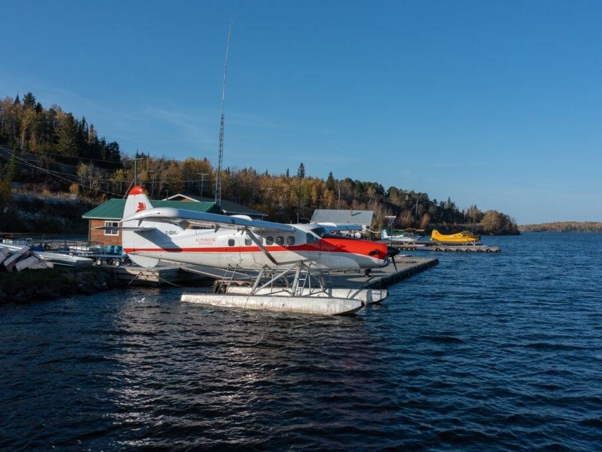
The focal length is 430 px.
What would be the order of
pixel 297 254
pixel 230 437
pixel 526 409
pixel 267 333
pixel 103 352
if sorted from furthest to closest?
pixel 297 254
pixel 267 333
pixel 103 352
pixel 526 409
pixel 230 437

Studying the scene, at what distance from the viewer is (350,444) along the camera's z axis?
7.04 metres

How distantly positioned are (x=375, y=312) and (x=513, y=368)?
7215 millimetres

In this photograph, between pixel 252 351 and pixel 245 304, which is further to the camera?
pixel 245 304

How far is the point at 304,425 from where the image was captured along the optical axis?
7.74 meters

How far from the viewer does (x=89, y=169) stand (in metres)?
77.3

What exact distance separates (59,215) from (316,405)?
2489 inches

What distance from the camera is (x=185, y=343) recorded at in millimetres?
12689

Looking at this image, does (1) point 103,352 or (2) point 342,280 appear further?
(2) point 342,280

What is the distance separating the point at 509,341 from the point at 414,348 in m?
3.56

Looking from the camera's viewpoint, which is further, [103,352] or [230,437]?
[103,352]

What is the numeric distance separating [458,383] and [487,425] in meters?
2.10

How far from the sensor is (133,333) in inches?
543

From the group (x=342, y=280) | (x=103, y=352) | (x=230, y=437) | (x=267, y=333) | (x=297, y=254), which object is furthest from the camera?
(x=342, y=280)

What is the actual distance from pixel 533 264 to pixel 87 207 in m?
62.6

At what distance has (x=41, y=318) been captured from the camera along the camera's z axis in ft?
49.8

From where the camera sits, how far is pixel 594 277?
3315 centimetres

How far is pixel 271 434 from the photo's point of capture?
7399 millimetres

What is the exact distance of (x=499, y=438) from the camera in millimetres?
7420

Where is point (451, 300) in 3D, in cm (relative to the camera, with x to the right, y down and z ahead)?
(774, 382, 2163)

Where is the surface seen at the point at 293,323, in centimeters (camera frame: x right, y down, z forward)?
(-28, 347, 1525)

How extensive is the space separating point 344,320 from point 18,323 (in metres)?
11.0

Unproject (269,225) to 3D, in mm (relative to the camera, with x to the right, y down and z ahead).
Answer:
(-1196, -32, 16182)
